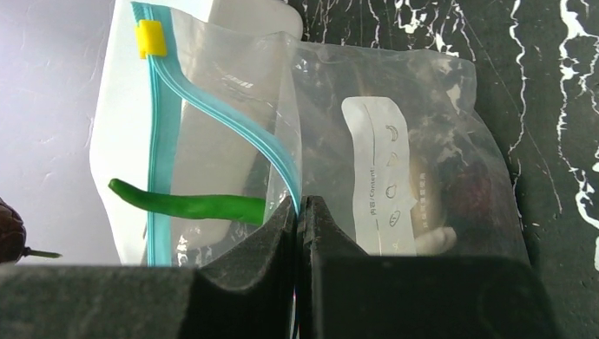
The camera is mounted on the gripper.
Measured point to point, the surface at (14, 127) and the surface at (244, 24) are 49.6 centimetres apart.
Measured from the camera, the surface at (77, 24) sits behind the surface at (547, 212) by 44.5 centimetres.
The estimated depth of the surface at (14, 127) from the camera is 64.9 centimetres.
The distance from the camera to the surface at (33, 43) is 66.4 centimetres.
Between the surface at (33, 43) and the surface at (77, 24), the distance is 8.2 centimetres.
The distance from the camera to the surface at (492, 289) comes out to 3.2 centimetres.
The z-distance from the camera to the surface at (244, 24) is 39.4 centimetres.
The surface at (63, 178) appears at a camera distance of 69.3 centimetres.
